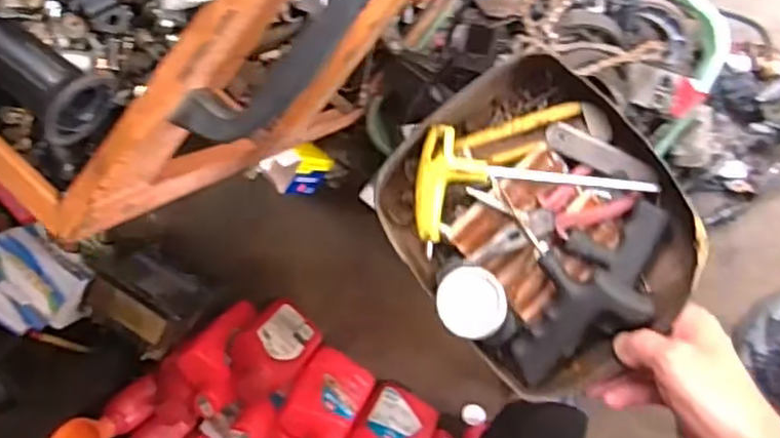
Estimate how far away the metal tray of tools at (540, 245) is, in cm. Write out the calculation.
Endpoints: (474, 79), (667, 331)
True span ≈ 23.5 cm
Span in pixels = sqrt((667 - 474)^2 + (331 - 79)^2) = 317 px
Focal length ≈ 680 px
Depth = focal length * true span / span in pixels = 680 * 23.5 / 317 = 50.4 cm
